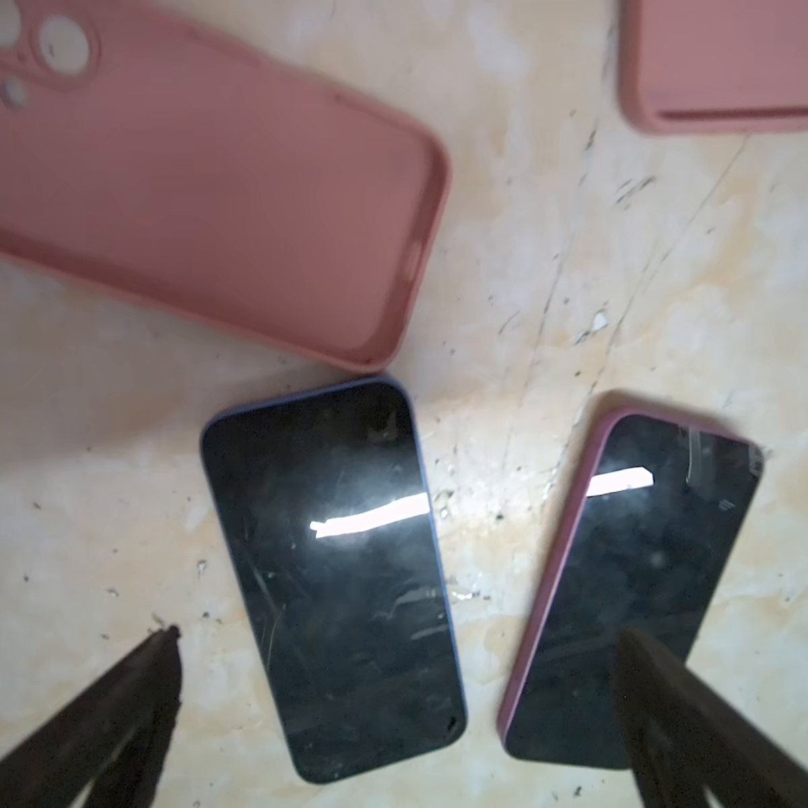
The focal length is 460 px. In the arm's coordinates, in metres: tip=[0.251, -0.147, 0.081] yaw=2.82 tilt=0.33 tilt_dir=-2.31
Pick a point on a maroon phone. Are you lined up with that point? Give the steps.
Maroon phone: at (631, 588)
Spot straight below the gripper: (365, 515)
Offset right in the image ≈ 0.107 m
Offset up in the image ≈ -0.036 m
Image right, in the arm's axes = (cos(yaw), sin(yaw)) = (cos(2.82), sin(2.82)) = (-0.949, 0.316)
Image up, in the arm's axes = (-sin(yaw), cos(yaw)) = (-0.316, -0.949)
Move = offset right × image right + offset up × image up = 0.107 × (-0.949, 0.316) + (-0.036) × (-0.316, -0.949) = (-0.090, 0.068) m
Goal = tip + move = (0.251, -0.147) + (-0.090, 0.068) = (0.161, -0.079) m
Distance to move = √((-0.090)² + 0.068²) = 0.113 m
Lined up (within 0.02 m)? 0.113 ≥ 0.02, so no
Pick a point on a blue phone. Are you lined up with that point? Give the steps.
Blue phone: at (336, 581)
Spot straight below the gripper: (365, 515)
Offset right in the image ≈ -0.011 m
Offset up in the image ≈ -0.025 m
Image right, in the arm's axes = (cos(yaw), sin(yaw)) = (cos(2.82), sin(2.82)) = (-0.949, 0.316)
Image up, in the arm's axes = (-sin(yaw), cos(yaw)) = (-0.316, -0.949)
Move = offset right × image right + offset up × image up = -0.011 × (-0.949, 0.316) + (-0.025) × (-0.316, -0.949) = (0.018, 0.020) m
Goal = tip + move = (0.251, -0.147) + (0.018, 0.020) = (0.269, -0.127) m
Distance to move = √(0.018² + 0.020²) = 0.027 m
Lined up (within 0.02 m)? 0.027 ≥ 0.02, so no
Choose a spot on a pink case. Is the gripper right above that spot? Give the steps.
Pink case: at (161, 203)
Spot straight below the gripper: (365, 515)
Offset right in the image ≈ -0.062 m
Offset up in the image ≈ 0.098 m
Image right, in the arm's axes = (cos(yaw), sin(yaw)) = (cos(2.82), sin(2.82)) = (-0.949, 0.316)
Image up, in the arm's axes = (-sin(yaw), cos(yaw)) = (-0.316, -0.949)
Move = offset right × image right + offset up × image up = -0.062 × (-0.949, 0.316) + 0.098 × (-0.316, -0.949) = (0.028, -0.113) m
Goal = tip + move = (0.251, -0.147) + (0.028, -0.113) = (0.279, -0.260) m
Distance to move = √(0.028² + (-0.113)²) = 0.116 m
Lined up (within 0.02 m)? 0.116 ≥ 0.02, so no
